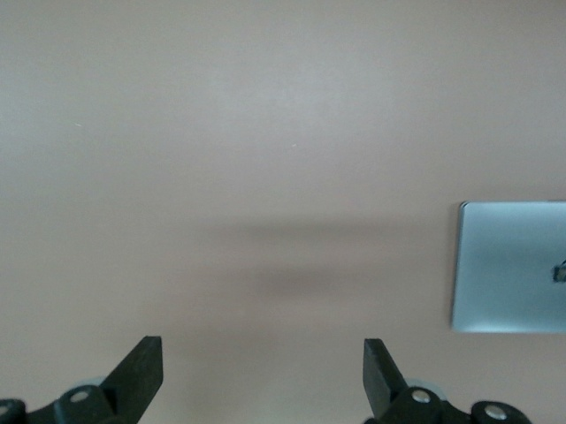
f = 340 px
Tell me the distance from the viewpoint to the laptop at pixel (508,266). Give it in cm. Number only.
52.3
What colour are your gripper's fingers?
My gripper's fingers are black.
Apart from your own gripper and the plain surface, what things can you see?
A silvery-blue laptop-like slab and a small dark item on it
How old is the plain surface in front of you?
I can't tell how old the surface is from this photo.
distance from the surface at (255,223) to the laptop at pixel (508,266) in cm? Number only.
39.6
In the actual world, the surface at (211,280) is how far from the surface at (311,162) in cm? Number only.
24.6
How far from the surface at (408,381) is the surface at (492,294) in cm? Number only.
19.7
